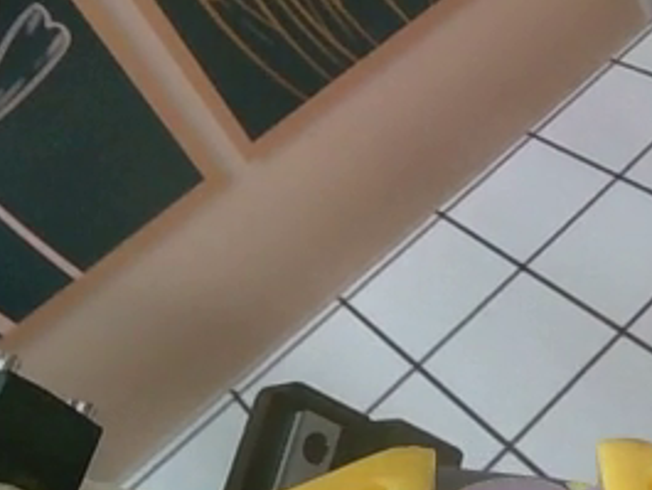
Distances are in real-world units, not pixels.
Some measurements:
distance from the point at (x=289, y=272) to the point at (x=281, y=62) is roughly 17cm
Seen from the camera, the point at (x=461, y=247) lies at a depth of 72cm.
The vector from the point at (x=532, y=240) to the point at (x=461, y=247) has a length of 6cm.
Out of the point at (x=281, y=62) and the point at (x=377, y=476), closest to the camera is the point at (x=377, y=476).
In this photo, of the point at (x=289, y=272) and the point at (x=495, y=348), the one closer to the camera is the point at (x=495, y=348).
Looking through the camera, the point at (x=532, y=240) is about 69cm away.
The camera is separated from the point at (x=466, y=230) by 73cm.
